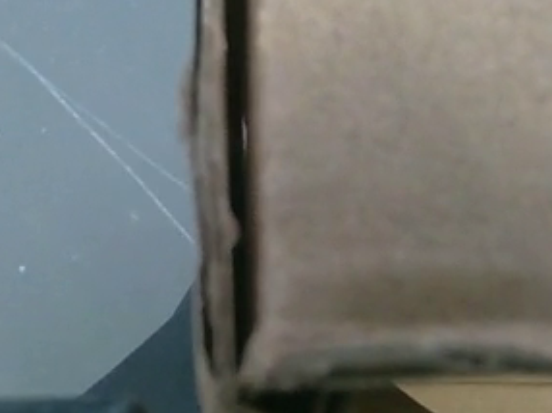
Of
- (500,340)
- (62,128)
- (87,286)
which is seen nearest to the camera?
(500,340)

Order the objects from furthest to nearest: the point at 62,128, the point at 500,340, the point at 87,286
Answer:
1. the point at 62,128
2. the point at 87,286
3. the point at 500,340

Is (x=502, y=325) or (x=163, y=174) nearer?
(x=502, y=325)

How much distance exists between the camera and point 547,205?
2.41 inches

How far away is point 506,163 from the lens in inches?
2.44

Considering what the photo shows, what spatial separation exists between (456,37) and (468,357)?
27mm

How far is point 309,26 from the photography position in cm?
6.5

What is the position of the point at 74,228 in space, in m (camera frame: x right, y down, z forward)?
(-0.062, 0.007, 0.230)

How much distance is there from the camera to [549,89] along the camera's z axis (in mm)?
64

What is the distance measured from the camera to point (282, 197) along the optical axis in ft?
0.202

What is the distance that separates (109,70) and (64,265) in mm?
72

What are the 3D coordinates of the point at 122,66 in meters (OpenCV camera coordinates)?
(-0.053, -0.049, 0.258)

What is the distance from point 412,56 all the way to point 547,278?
0.021 metres

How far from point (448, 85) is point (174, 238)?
0.173m

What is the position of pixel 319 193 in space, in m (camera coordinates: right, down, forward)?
(0.003, -0.001, 0.062)

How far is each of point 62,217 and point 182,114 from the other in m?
0.052

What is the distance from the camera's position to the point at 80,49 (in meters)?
0.261

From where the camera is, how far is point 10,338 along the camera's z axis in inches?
8.45

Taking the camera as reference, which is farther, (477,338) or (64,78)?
(64,78)

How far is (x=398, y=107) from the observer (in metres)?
0.063

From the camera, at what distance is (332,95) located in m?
0.064

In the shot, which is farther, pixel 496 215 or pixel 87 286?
pixel 87 286
